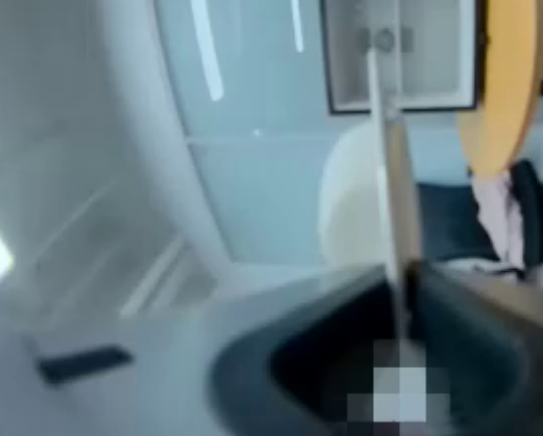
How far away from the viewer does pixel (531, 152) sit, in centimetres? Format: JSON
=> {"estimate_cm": 124.8}
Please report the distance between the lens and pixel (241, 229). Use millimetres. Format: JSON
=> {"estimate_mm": 2398}
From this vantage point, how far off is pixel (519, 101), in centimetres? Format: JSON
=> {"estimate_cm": 43.2}
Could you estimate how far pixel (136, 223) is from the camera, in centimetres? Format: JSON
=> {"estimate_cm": 278.6}
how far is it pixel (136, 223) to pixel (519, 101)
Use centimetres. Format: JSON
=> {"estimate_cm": 287.6}
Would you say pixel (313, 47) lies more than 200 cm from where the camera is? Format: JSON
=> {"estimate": false}
